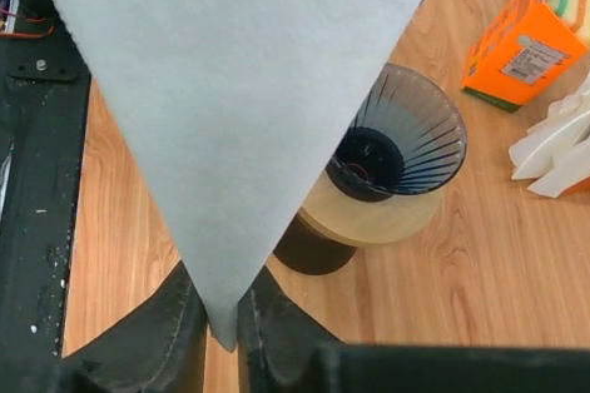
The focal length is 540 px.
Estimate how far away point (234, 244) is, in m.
0.11
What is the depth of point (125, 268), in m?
0.48
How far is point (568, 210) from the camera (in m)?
0.56
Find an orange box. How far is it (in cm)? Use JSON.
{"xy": [530, 25], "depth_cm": 50.3}
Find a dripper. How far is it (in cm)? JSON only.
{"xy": [405, 132], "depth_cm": 37.8}
